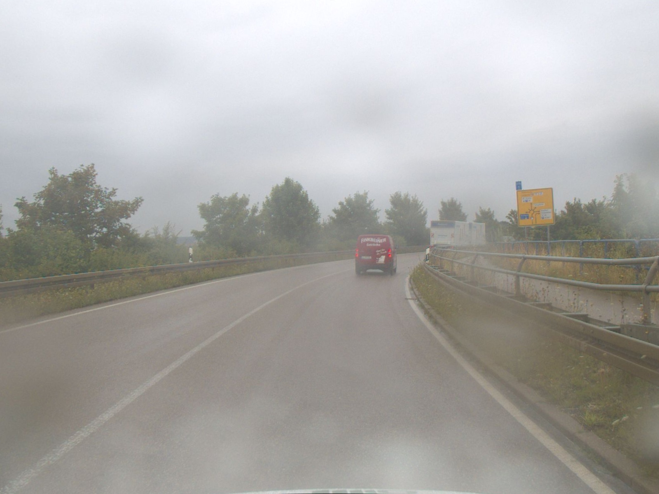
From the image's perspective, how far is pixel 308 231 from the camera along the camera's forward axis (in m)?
57.1

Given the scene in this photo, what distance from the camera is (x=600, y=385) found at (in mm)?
6158

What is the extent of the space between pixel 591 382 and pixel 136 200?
78.0ft

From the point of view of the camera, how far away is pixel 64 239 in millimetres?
22177

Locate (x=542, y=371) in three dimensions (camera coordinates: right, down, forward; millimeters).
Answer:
(2274, 1268, 7108)

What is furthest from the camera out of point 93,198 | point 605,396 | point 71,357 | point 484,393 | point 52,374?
point 93,198

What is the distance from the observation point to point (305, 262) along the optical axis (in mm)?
46483

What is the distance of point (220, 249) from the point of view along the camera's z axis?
40.4 m

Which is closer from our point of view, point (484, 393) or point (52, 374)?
point (484, 393)

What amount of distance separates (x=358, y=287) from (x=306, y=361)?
47.1 feet

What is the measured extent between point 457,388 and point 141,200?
22472 mm

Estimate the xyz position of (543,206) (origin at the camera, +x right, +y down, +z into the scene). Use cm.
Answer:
(2290, -414, 7111)

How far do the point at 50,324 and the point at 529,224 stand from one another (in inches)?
2565

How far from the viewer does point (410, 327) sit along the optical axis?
12.0 meters

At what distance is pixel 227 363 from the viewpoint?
850 centimetres

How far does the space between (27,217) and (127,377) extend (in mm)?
19890

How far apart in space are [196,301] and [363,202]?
59.8 metres

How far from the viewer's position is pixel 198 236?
144ft

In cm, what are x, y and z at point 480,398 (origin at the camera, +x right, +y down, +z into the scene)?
(153, 146, 673)

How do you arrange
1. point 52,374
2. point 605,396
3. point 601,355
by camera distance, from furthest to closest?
1. point 52,374
2. point 601,355
3. point 605,396

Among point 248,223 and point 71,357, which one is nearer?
point 71,357

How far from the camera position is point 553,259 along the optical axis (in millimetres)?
21313
